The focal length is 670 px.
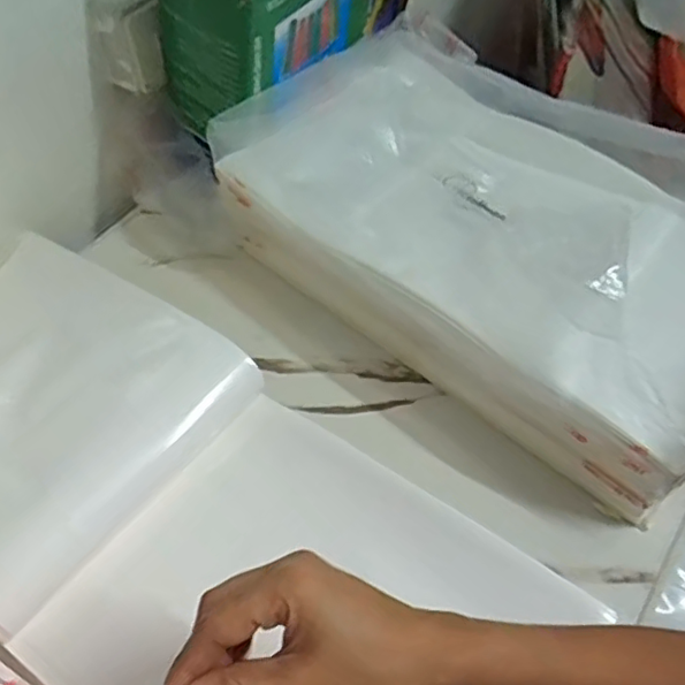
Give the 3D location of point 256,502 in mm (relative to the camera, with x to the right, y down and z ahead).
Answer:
(-64, 119, 480)

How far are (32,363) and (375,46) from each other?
445 mm

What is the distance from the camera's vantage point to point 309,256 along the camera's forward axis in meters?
0.595

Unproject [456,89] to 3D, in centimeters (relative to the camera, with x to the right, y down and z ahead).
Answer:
(10.9, -23.9, 68.8)

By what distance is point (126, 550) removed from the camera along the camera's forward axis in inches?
17.62

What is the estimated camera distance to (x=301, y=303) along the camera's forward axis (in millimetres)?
628

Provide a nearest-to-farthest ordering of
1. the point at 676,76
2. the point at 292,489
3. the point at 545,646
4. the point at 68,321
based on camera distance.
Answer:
the point at 545,646
the point at 292,489
the point at 68,321
the point at 676,76

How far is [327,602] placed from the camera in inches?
11.09

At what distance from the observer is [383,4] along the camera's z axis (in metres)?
0.732

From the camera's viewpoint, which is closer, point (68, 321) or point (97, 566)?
point (97, 566)

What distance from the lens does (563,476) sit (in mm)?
514

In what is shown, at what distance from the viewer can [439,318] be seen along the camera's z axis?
517 mm

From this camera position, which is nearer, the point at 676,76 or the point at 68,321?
the point at 68,321

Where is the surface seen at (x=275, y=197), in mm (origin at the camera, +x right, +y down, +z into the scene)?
(-57, -119, 586)

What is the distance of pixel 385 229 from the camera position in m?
0.574

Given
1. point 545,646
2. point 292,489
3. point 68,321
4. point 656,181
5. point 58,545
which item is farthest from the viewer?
point 656,181

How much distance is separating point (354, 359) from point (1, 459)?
0.291 m

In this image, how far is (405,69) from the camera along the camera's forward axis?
0.668 m

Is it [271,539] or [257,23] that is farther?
[257,23]

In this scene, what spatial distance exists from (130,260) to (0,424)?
0.746 ft

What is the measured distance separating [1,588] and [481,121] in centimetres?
56.9

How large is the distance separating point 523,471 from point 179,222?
37.8 centimetres

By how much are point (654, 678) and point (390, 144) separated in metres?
0.465
